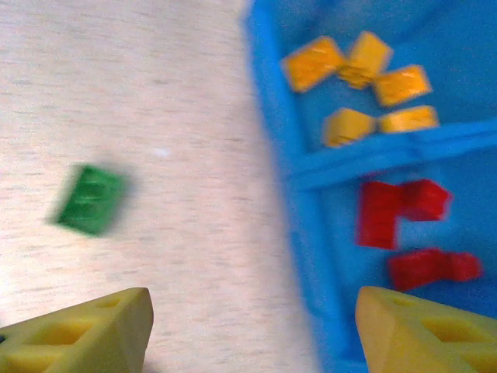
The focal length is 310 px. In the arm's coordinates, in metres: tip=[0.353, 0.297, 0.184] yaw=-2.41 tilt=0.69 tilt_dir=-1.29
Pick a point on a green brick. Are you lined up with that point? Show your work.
Green brick: pixel (88, 210)
Spot straight below the gripper: (184, 262)
Error right in the image ≈ -0.072 m
Error up in the image ≈ 0.040 m
Image right, in the arm's axes = (cos(yaw), sin(yaw)) = (cos(-2.41), sin(-2.41)) = (-0.744, -0.668)
Image up, in the arm's axes = (-sin(yaw), cos(yaw)) = (0.668, -0.744)
Move = error right * image right + error up * image up = -0.072 * (-0.744, -0.668) + 0.040 * (0.668, -0.744) = (0.080, 0.018) m
Goal = tip + move = (0.353, 0.297) + (0.080, 0.018) = (0.433, 0.315) m
Length of the move = sqrt(0.080^2 + 0.018^2) = 0.082 m
Lined up (within 0.02 m)? 0.082 >= 0.02, so no
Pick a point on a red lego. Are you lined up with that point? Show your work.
Red lego: pixel (425, 200)
Spot straight below the gripper: (184, 262)
Error right in the image ≈ 0.224 m
Error up in the image ≈ 0.053 m
Image right, in the arm's axes = (cos(yaw), sin(yaw)) = (cos(-2.41), sin(-2.41)) = (-0.744, -0.668)
Image up, in the arm's axes = (-sin(yaw), cos(yaw)) = (0.668, -0.744)
Move = error right * image right + error up * image up = 0.224 * (-0.744, -0.668) + 0.053 * (0.668, -0.744) = (-0.131, -0.189) m
Goal = tip + move = (0.353, 0.297) + (-0.131, -0.189) = (0.222, 0.108) m
Length of the move = sqrt((-0.131)^2 + (-0.189)^2) = 0.230 m
Lined up (within 0.02 m)? 0.230 >= 0.02, so no
